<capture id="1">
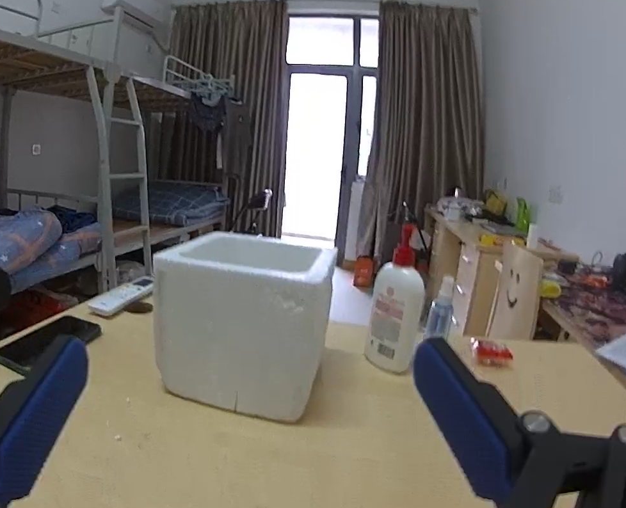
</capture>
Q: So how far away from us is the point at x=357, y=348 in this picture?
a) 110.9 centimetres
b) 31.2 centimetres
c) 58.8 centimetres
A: c) 58.8 centimetres
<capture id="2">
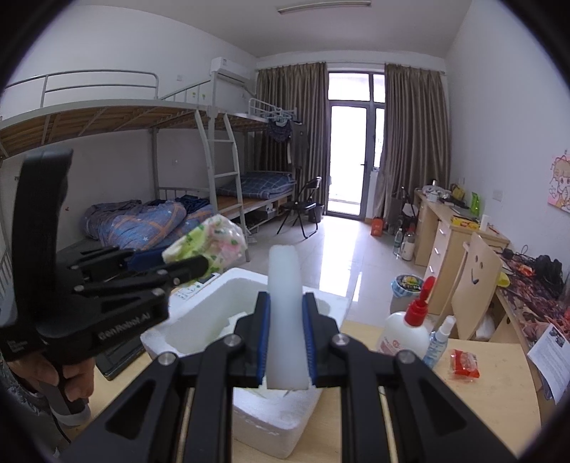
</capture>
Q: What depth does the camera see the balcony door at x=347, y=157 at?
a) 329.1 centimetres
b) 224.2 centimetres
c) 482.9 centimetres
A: a) 329.1 centimetres
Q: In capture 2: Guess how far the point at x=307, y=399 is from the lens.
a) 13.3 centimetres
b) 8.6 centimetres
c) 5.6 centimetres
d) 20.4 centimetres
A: a) 13.3 centimetres
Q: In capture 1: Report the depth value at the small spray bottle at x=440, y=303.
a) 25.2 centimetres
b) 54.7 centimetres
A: b) 54.7 centimetres
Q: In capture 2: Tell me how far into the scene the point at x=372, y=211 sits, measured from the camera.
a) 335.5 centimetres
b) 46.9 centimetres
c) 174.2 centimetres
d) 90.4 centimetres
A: a) 335.5 centimetres
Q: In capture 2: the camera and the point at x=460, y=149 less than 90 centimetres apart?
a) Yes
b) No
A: b) No
